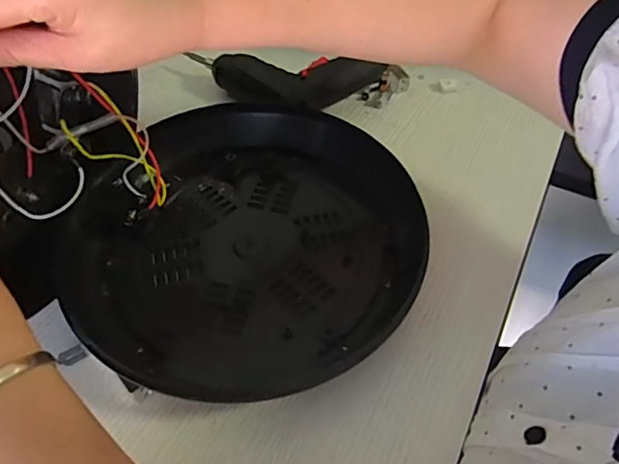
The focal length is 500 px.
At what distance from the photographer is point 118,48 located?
0.239 m

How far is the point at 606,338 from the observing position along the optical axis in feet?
0.777

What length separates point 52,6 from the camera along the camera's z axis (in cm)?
21.1

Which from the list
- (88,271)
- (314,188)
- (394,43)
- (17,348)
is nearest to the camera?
(17,348)

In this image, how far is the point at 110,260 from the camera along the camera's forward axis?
1.222 feet

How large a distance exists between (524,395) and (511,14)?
0.222m

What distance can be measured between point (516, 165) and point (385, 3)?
0.228 meters

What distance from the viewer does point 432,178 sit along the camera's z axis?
44.4 centimetres

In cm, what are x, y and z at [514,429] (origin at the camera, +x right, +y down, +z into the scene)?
(10.9, 10.5, 26.2)

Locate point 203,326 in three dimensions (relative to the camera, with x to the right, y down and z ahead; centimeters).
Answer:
(-7.2, 6.4, 34.2)

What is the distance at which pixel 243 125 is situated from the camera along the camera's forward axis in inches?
17.27

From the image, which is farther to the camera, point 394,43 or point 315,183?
point 315,183

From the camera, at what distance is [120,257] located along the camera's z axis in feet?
1.235

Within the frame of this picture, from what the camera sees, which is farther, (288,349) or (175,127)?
(175,127)

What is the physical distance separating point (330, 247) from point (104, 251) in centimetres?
16.9

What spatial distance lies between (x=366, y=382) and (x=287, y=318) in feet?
0.224

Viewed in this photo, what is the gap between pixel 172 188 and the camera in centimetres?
42.2

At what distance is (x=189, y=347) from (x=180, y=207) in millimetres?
127

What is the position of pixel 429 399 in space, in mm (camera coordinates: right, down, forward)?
(78, 109, 321)

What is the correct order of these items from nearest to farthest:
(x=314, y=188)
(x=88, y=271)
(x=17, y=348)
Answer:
(x=17, y=348)
(x=88, y=271)
(x=314, y=188)

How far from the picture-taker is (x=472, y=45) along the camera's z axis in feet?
1.023

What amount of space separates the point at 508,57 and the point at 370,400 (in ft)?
0.774

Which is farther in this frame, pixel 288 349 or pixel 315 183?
pixel 315 183
